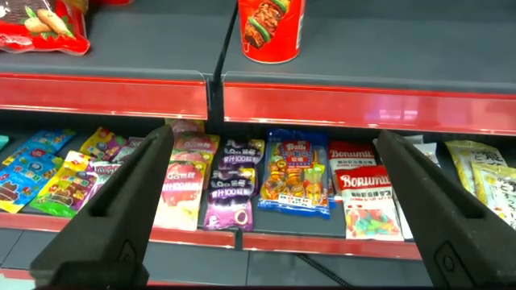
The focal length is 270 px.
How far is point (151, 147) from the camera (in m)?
0.107
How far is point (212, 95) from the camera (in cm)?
27.4
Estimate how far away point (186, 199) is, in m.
0.599
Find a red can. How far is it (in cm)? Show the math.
Pixel: (272, 31)
Opposite edges: (240, 31), (300, 31)
Span in pixels = 300 - 240 = 60 px
Physical span ~ 6.0 cm
Distance from the camera = focal length * physical span / span in pixels = 270 * 6.0 / 60 = 27.0 cm
